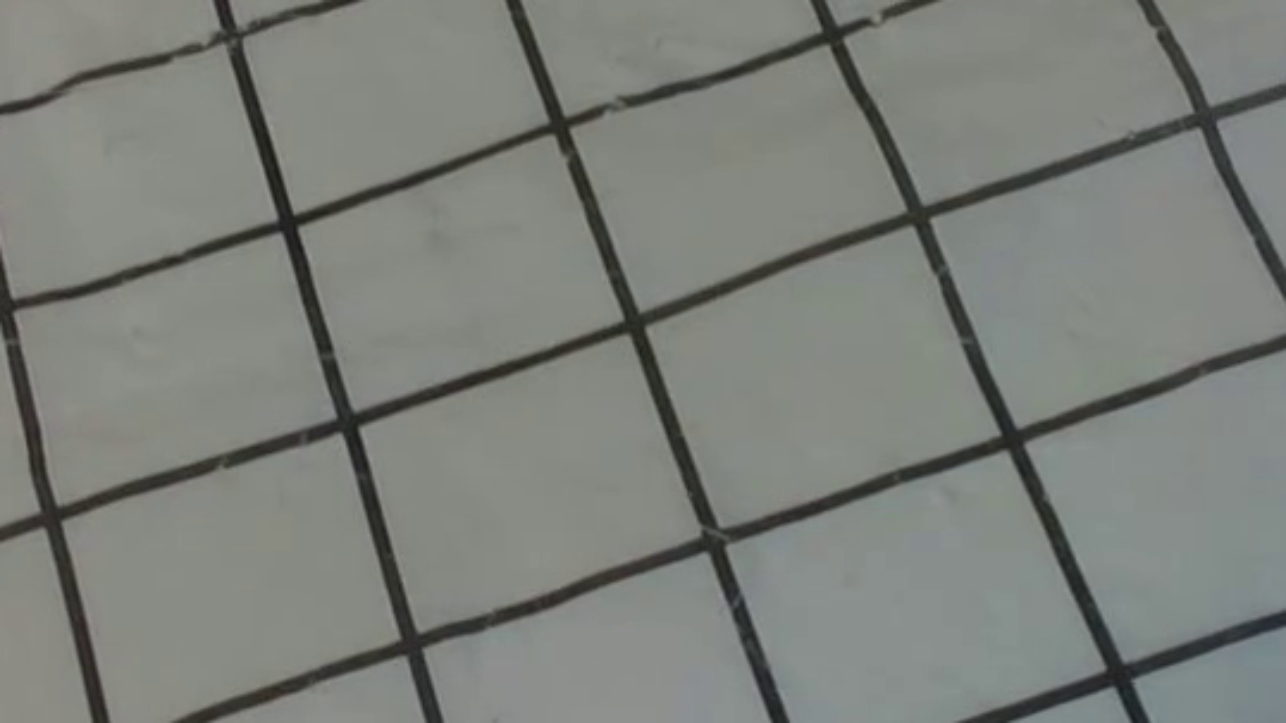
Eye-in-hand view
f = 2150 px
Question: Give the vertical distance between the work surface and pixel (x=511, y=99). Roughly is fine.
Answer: 0 cm

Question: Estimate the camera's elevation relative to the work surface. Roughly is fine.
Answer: 30 cm

